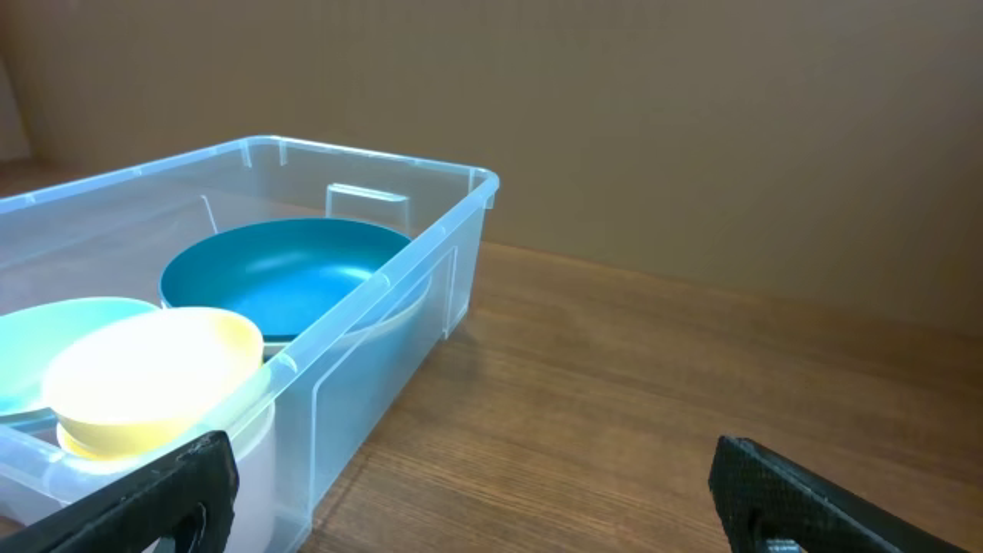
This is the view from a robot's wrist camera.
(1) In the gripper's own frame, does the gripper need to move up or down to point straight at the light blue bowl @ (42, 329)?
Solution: down
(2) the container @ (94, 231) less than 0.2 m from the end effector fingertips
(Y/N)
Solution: N
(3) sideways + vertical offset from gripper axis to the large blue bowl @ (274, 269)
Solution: left 0.196 m; down 0.113 m
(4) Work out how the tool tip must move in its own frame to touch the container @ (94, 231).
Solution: left 0.291 m; down 0.051 m; forward 0.270 m
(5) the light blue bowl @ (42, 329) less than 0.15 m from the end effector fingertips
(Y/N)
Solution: N
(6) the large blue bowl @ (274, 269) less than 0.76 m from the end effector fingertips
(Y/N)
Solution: Y
